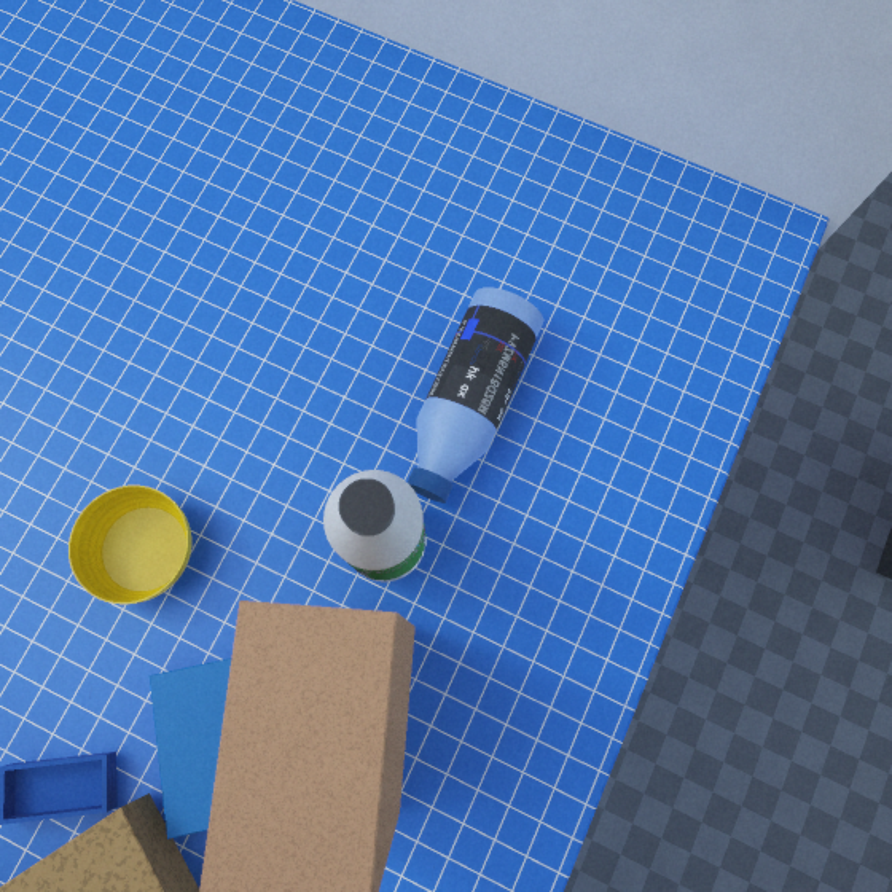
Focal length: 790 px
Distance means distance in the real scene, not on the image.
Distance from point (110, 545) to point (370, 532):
24 centimetres
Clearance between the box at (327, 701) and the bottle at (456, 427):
9 centimetres
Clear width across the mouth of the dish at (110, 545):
8 centimetres
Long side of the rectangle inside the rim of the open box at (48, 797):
6 centimetres
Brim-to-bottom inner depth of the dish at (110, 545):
3 centimetres
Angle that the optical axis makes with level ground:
76 deg
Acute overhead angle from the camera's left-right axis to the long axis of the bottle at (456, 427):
66 deg
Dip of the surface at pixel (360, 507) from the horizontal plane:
0 deg
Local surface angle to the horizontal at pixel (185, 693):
0 deg
